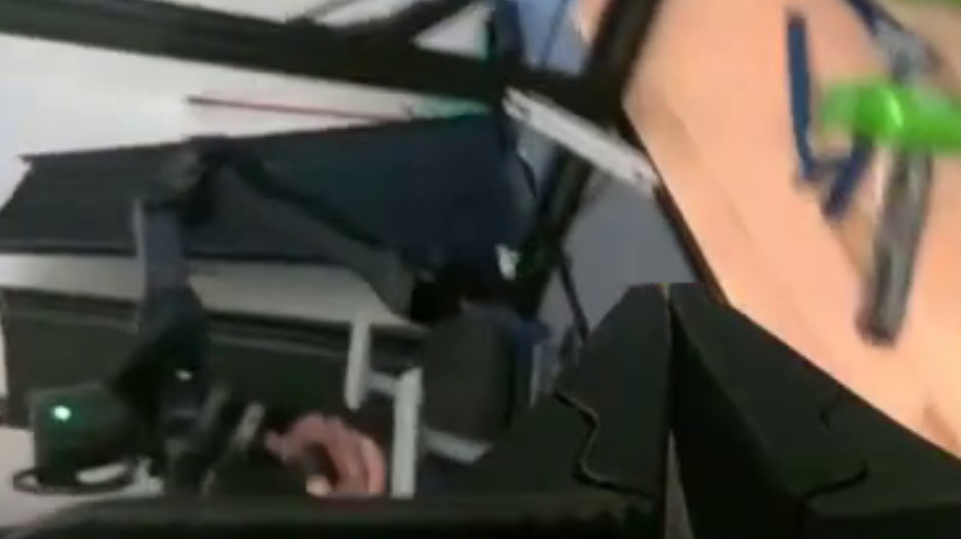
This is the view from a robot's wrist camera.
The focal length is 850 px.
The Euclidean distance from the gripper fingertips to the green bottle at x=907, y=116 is 28.2 cm.
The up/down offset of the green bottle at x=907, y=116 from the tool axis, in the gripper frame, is 4.9 cm down.
